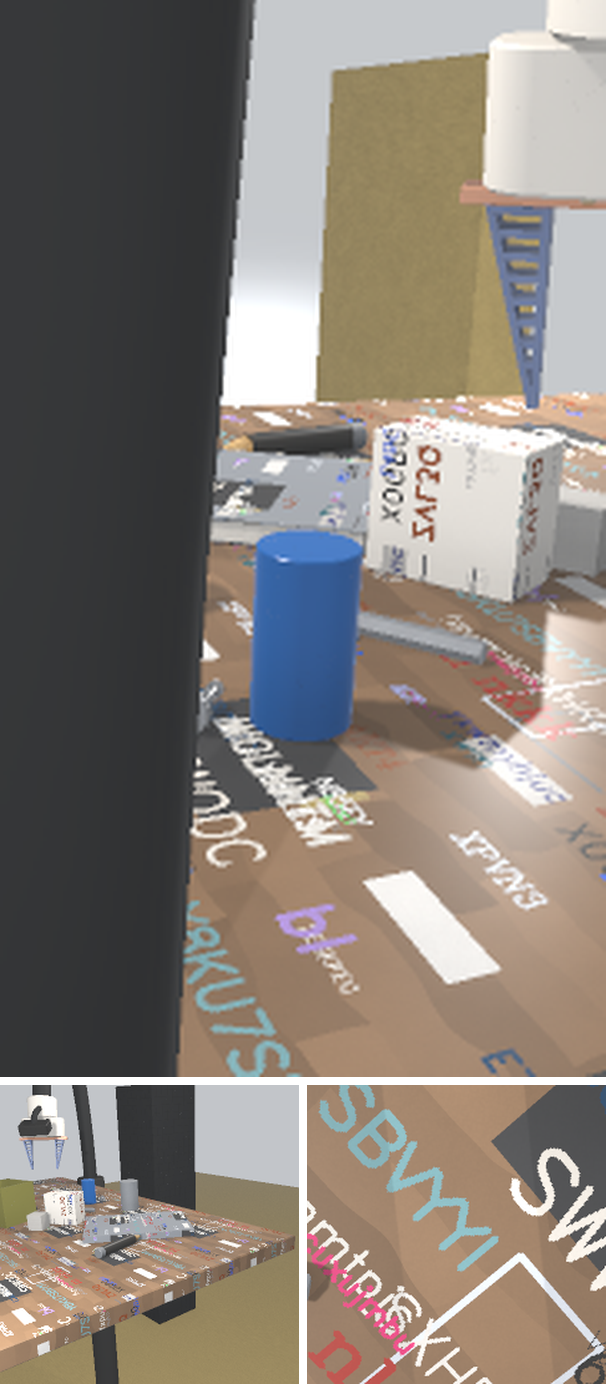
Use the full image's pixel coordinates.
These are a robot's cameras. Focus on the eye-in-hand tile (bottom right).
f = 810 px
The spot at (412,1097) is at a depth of 7.6 inches.
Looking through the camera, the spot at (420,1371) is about 8.2 inches away.
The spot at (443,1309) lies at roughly 8.1 inches from the camera.
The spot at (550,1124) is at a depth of 7.7 inches.
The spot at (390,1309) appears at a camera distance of 8.1 inches.
